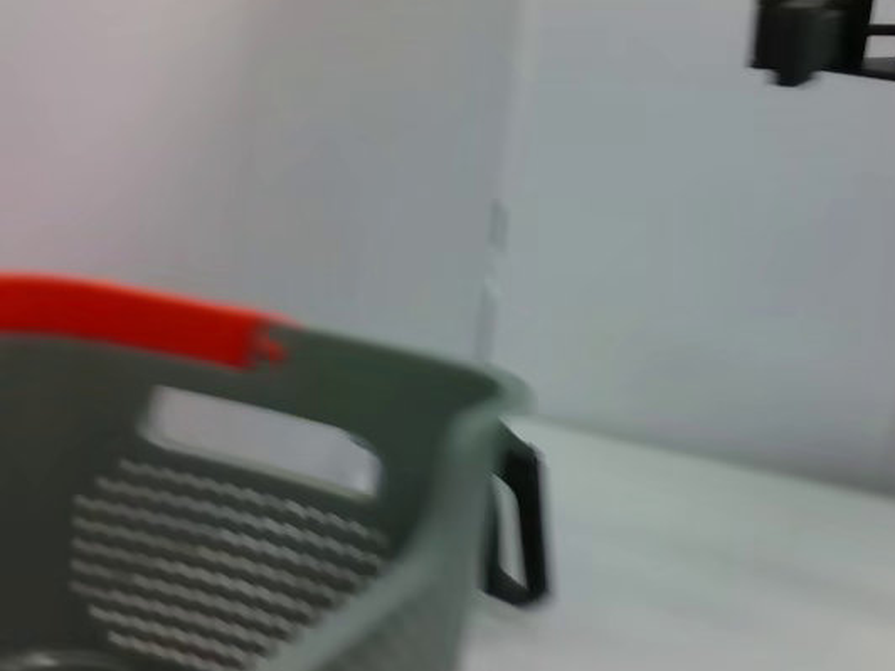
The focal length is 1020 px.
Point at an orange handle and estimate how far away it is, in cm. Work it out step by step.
Position in the image: (39, 303)
Edge pixels: (136, 347), (144, 292)
Size in the image = √((144 − 136)² + (347 − 292)²) = 56 px
Physical size ≈ 2.3 cm
Depth = focal length × physical size / size in the image = 1020 × 2.3 / 56 = 41.9 cm
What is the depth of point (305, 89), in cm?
65.9
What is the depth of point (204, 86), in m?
0.574
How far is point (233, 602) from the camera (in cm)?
42.3
